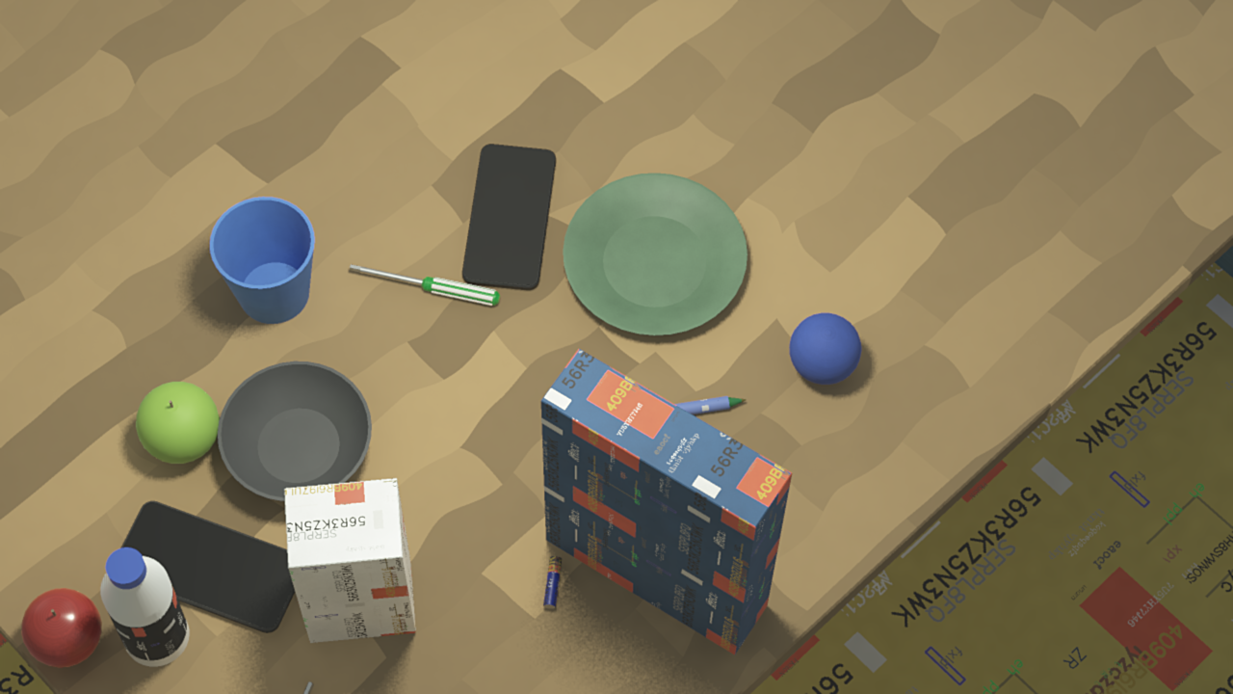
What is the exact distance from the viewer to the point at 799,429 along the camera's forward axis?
2.19 meters

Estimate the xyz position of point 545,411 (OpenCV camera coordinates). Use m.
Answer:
(-0.054, 0.048, 1.896)

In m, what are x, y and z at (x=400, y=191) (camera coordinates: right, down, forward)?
(-0.197, -0.142, 2.287)

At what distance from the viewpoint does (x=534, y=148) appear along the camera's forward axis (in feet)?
7.54

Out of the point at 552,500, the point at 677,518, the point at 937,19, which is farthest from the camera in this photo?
the point at 937,19

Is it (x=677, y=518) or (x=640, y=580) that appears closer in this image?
(x=677, y=518)

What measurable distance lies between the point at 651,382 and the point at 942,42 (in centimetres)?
45.1

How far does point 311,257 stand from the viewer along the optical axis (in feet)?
7.08

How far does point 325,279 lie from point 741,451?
1.761ft

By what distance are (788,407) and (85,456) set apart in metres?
0.61

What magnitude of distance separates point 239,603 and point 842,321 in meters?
0.57

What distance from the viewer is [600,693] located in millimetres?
2078

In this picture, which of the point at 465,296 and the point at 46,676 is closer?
the point at 46,676

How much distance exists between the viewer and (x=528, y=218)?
2266 millimetres

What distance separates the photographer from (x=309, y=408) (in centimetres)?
218.4

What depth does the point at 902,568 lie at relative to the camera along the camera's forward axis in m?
2.96

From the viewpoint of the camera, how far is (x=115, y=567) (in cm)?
195.1

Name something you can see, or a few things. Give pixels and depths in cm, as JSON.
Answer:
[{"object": "ball", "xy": [825, 348], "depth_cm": 215.4}, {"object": "battery", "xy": [552, 582], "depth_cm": 210.9}]
